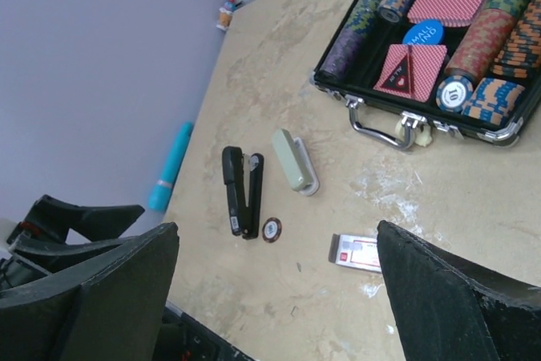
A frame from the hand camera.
### Moving forward 800 mm along where it's aimed, does the hand stay short of the slim black desk stapler near (x=242, y=167)?
nope

### Say whether the slim black desk stapler near (x=242, y=167) is left of the gripper.
yep

